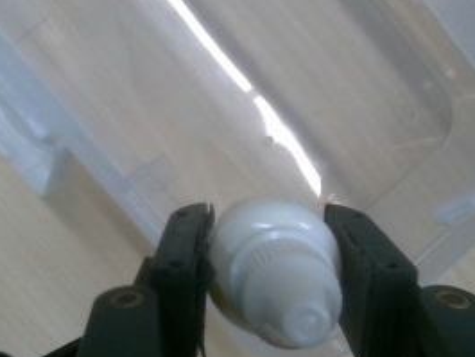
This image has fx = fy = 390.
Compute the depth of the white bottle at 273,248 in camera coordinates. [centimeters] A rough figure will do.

8 cm

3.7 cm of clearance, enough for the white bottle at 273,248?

yes

